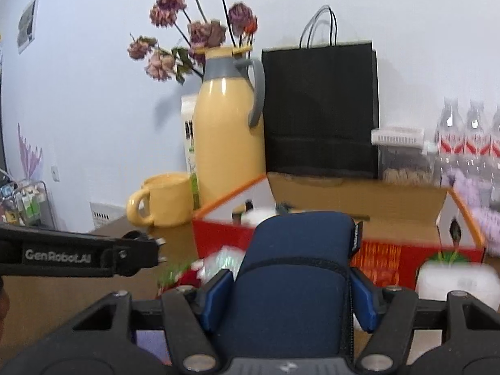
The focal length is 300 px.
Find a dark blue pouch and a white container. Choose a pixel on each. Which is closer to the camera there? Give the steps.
Dark blue pouch: at (295, 275), depth ~ 11.5 cm
White container: at (457, 283), depth ~ 18.0 cm
Depths: 11.5 < 18.0
Answer: dark blue pouch
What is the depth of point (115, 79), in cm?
92.7
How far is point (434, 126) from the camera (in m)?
0.611
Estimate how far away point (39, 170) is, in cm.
136.9
